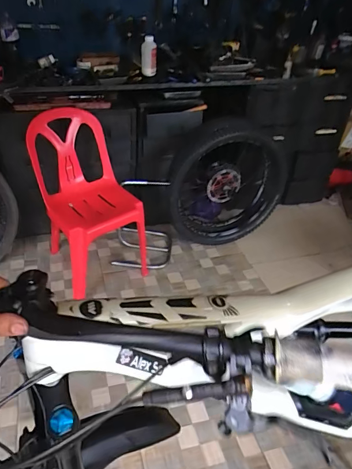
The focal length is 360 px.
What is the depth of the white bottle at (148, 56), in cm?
175.7
